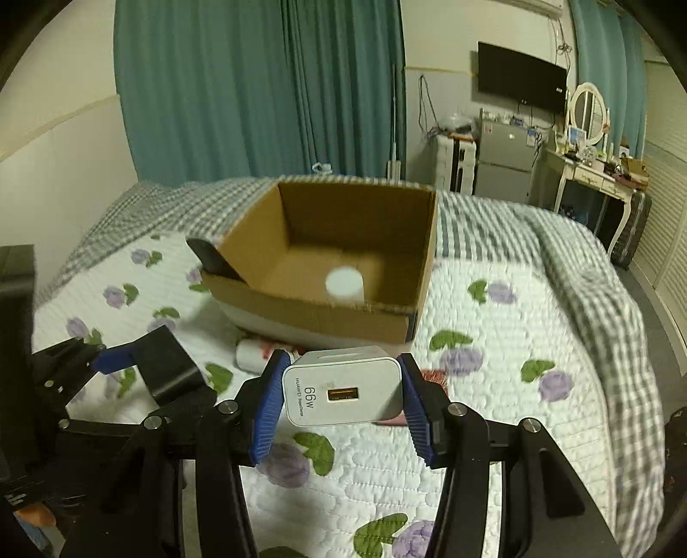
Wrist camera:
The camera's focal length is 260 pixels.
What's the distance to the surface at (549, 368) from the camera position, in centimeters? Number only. 22.2
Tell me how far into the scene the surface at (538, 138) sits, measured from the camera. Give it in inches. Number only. 53.0
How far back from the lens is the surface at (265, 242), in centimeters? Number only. 35.4
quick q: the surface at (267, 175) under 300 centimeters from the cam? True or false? True.
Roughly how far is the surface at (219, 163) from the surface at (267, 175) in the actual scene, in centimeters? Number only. 50.8
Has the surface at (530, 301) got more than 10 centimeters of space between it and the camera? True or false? True.
